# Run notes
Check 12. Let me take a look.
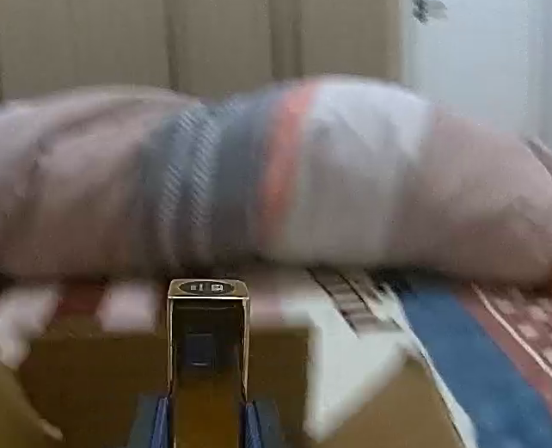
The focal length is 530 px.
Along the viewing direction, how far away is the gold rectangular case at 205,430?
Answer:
about 11.4 centimeters
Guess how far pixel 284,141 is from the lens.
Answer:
about 58.4 centimeters
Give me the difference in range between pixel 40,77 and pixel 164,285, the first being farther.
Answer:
about 135.7 centimeters
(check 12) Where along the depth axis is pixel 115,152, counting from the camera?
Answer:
about 61.5 centimeters
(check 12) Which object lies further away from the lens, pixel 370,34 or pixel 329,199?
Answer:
pixel 370,34
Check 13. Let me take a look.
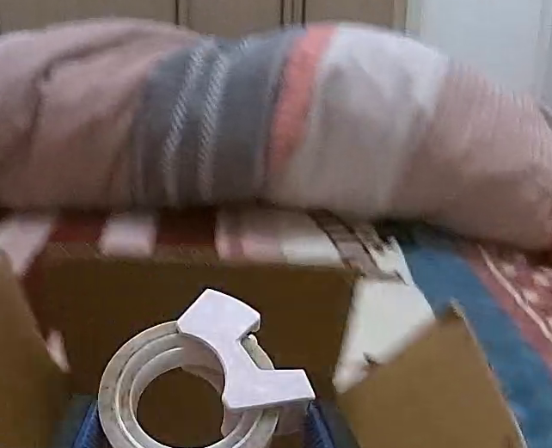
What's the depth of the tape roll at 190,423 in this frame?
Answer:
about 24.7 centimeters
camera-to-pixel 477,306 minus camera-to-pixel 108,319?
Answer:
about 29.0 centimeters
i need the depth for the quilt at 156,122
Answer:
about 57.8 centimeters
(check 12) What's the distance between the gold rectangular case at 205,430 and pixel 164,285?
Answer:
about 55.8 centimeters
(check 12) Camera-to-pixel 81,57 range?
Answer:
about 200.5 centimeters
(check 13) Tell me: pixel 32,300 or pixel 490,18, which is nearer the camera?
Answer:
pixel 32,300
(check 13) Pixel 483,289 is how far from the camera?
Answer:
about 53.3 centimeters
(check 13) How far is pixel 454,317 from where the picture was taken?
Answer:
about 20.9 centimeters
